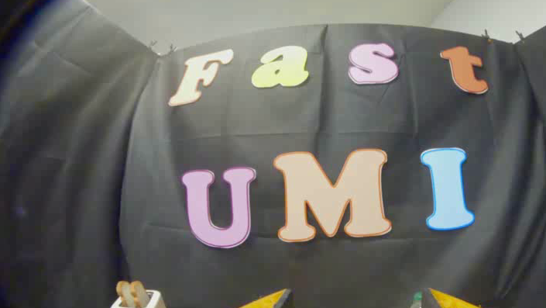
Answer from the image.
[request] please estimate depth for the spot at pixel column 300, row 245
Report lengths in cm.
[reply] 77.8 centimeters
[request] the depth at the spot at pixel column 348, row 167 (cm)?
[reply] 83.0 centimeters
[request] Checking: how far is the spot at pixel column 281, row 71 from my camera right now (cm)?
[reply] 110.3 centimeters
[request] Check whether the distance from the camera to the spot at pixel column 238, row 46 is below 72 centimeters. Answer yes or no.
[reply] No
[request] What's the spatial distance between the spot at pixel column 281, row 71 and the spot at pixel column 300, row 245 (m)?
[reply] 0.830 meters
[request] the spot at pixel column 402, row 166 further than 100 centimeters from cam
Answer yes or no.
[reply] No
